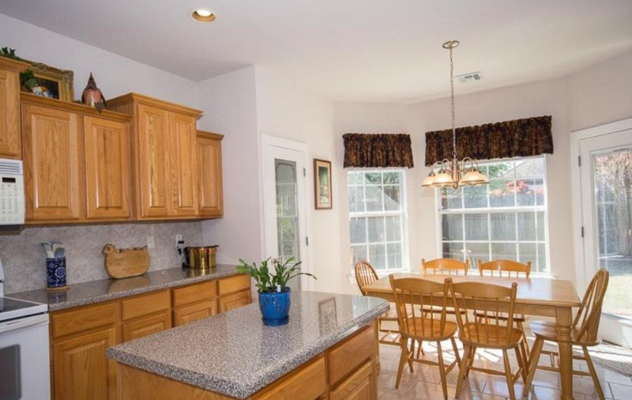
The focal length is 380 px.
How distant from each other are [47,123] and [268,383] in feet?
7.46

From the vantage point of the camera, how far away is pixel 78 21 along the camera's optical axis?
2.62m

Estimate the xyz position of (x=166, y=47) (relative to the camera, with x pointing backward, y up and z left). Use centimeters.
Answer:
(-308, 124, 123)

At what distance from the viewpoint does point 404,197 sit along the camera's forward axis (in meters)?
5.04

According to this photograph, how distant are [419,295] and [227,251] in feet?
5.91

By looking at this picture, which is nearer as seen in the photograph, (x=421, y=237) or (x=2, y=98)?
(x=2, y=98)

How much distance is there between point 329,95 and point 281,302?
133 inches

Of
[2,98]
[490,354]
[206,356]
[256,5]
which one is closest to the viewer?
[206,356]

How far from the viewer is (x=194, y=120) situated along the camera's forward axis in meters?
3.37

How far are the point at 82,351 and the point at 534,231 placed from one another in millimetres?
4551

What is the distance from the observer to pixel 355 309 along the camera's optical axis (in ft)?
6.09

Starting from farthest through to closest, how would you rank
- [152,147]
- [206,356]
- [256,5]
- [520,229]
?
[520,229] → [152,147] → [256,5] → [206,356]

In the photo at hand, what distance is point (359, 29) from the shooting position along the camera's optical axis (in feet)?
9.59

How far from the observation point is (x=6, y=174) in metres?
2.07

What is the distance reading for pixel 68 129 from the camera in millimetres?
2513

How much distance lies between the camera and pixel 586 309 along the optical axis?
9.22ft

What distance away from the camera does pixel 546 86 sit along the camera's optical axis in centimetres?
435

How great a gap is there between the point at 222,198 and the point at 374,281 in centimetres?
169

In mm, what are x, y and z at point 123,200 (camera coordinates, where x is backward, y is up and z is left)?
(-2851, -4, 1476)

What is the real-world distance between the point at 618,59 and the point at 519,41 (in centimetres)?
122

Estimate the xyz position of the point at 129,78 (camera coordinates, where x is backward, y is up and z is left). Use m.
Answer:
(-3.28, 1.06, 1.64)

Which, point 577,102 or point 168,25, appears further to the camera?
point 577,102

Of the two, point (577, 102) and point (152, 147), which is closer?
point (152, 147)
